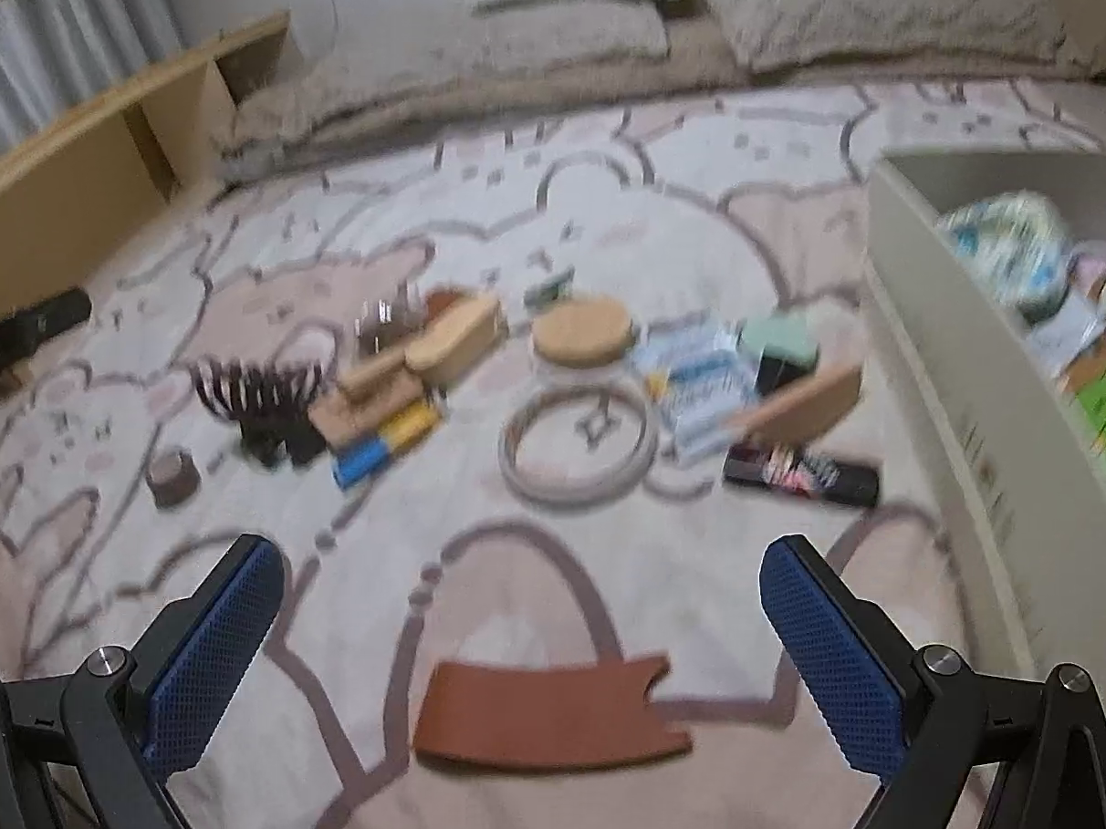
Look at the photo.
The round wooden lid near (x=583, y=332) is approximately 2.6 inches in width.
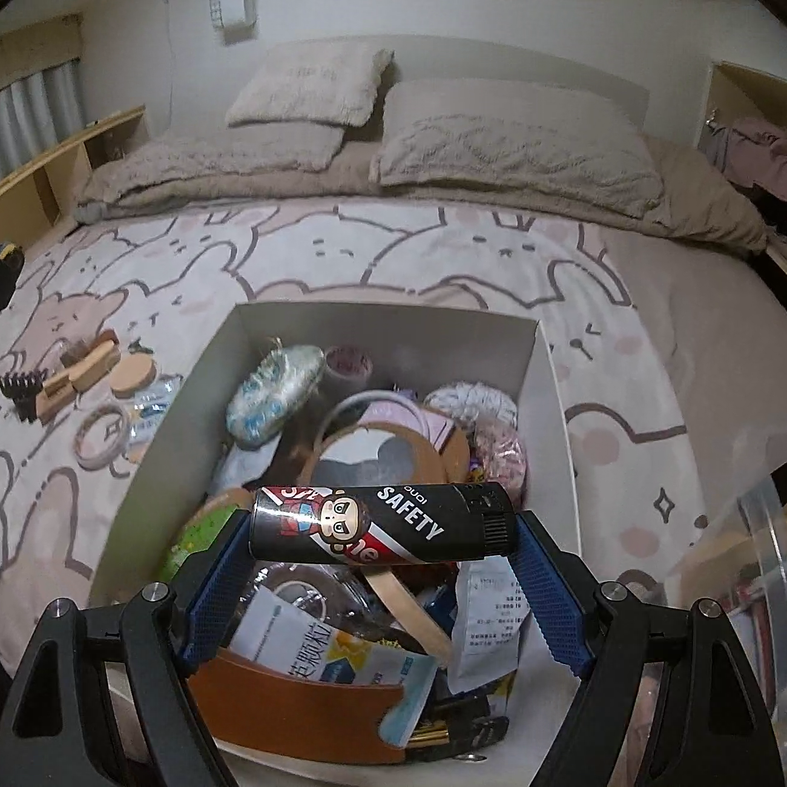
The black lighter near (x=373, y=525) is approximately 0.9 inches in width.
